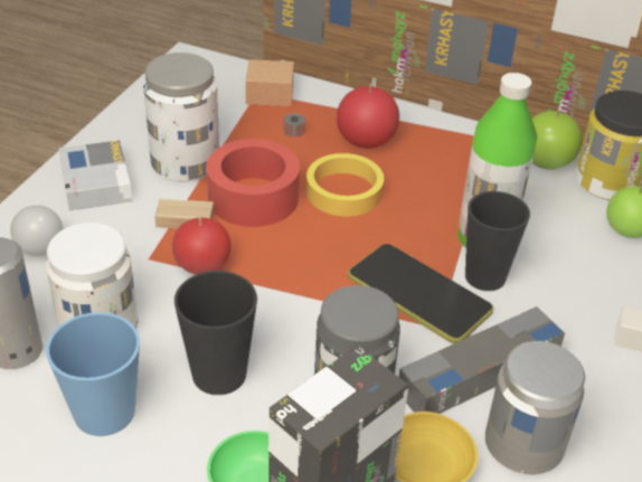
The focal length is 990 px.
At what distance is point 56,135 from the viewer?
2.445m

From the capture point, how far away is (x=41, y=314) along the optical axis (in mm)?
1027

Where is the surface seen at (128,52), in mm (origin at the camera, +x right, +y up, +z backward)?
(-538, 527, -2758)

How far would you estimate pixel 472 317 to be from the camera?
40.76 inches

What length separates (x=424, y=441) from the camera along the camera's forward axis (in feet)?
3.009

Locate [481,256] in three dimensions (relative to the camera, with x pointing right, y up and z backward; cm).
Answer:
(17.0, -1.7, -104.4)

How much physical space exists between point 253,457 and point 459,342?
0.763 feet

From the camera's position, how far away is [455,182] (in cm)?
122.3

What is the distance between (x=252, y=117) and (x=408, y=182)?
0.785 feet

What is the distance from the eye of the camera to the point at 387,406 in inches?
29.24

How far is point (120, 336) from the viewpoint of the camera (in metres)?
0.909

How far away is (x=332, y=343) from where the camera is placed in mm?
888

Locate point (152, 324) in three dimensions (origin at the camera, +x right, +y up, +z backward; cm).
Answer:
(-17.5, -8.7, -102.2)

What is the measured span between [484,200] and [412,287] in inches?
4.80

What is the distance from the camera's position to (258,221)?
1141mm
